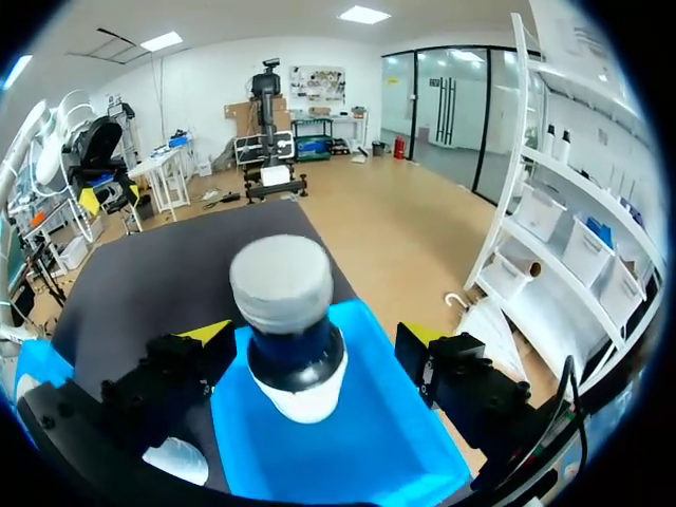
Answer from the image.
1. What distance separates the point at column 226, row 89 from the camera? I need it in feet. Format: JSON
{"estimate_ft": 9.4}
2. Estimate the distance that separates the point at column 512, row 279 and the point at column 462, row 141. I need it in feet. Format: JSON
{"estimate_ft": 8.9}
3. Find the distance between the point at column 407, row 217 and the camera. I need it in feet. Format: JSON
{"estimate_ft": 6.9}
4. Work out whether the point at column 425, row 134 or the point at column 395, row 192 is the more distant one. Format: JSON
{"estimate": "point at column 425, row 134"}
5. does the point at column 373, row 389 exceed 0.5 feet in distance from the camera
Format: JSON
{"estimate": true}
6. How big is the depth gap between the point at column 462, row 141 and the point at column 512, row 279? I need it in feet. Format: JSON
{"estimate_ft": 5.8}
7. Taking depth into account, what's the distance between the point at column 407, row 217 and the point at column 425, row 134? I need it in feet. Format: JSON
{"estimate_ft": 7.4}
